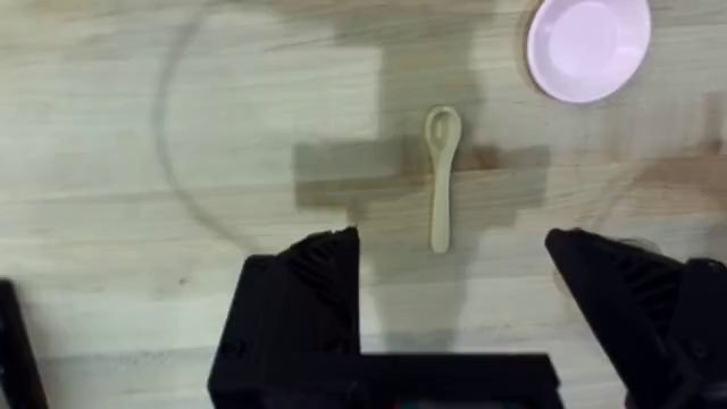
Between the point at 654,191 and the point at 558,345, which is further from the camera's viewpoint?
the point at 558,345

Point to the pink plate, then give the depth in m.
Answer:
(588,48), 0.277 m

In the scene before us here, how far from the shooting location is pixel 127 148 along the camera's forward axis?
0.29 metres

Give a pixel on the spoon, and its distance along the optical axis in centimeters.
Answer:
[441,176], 30.4 centimeters

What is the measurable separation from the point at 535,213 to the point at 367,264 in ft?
0.44

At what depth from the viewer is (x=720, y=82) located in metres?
0.29

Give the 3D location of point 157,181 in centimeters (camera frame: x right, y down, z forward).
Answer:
(-14.7, -2.0, 29.9)

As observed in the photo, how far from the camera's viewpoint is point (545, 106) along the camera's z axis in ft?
0.96

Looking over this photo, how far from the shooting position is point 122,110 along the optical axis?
283 millimetres

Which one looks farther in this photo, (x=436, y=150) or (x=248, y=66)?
(x=436, y=150)

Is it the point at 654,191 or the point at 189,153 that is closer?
the point at 189,153

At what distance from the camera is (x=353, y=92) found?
0.933 ft

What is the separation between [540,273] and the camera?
0.34 metres

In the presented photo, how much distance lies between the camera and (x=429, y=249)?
0.33m

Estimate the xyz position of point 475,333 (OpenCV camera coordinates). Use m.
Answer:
(0.098, 0.106, 0.352)

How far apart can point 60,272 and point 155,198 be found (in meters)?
0.10

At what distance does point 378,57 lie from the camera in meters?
0.28

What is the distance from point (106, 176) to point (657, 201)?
1.350 ft

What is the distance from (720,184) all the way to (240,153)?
0.36m
